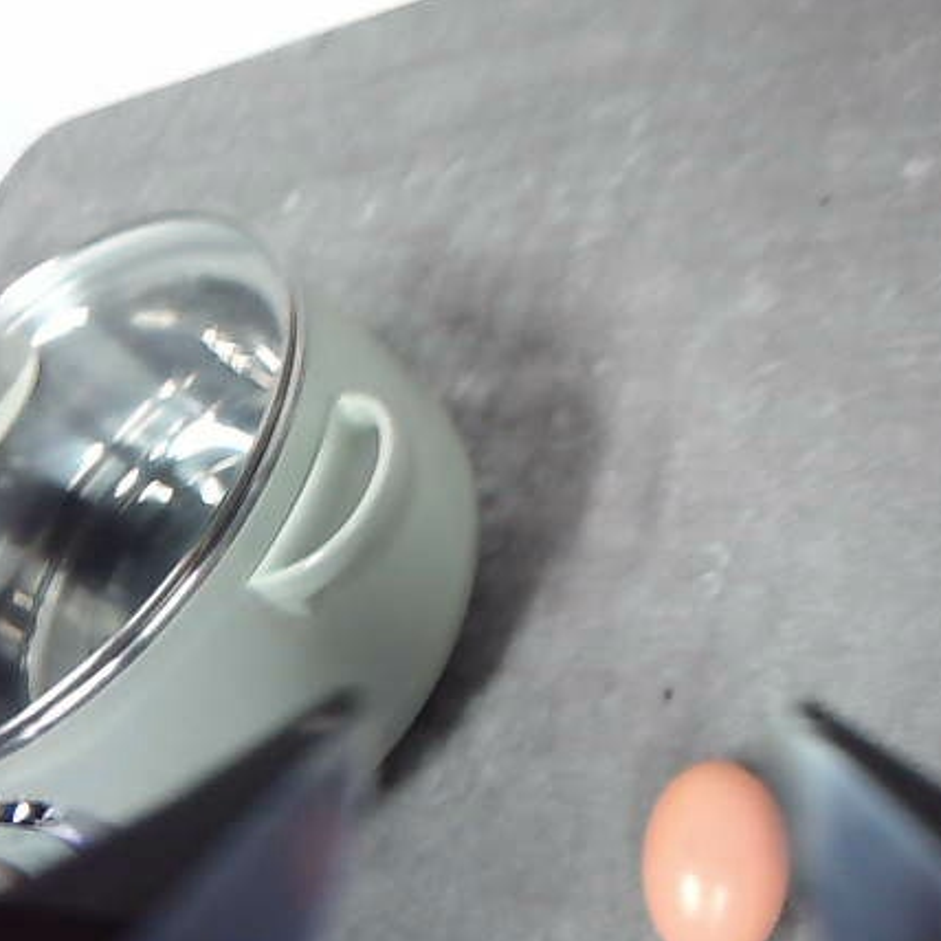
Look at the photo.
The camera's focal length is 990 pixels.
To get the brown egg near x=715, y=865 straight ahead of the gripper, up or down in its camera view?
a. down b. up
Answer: a. down
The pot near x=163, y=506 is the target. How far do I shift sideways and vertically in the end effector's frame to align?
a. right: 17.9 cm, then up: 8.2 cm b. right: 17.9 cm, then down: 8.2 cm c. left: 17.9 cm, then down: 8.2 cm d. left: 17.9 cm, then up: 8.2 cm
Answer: c. left: 17.9 cm, then down: 8.2 cm
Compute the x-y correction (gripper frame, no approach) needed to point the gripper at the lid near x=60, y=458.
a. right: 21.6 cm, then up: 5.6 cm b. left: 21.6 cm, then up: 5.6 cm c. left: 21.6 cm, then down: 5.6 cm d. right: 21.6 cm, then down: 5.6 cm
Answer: c. left: 21.6 cm, then down: 5.6 cm
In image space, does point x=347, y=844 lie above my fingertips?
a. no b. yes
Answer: a. no
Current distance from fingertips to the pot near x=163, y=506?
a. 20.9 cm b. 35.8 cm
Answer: b. 35.8 cm
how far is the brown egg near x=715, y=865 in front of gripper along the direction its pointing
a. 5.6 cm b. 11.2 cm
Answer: b. 11.2 cm
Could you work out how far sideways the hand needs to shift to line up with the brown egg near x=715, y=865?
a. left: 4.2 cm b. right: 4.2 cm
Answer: b. right: 4.2 cm
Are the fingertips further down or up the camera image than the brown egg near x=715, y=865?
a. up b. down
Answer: a. up
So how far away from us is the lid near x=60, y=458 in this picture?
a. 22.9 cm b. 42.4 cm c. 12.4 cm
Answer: b. 42.4 cm
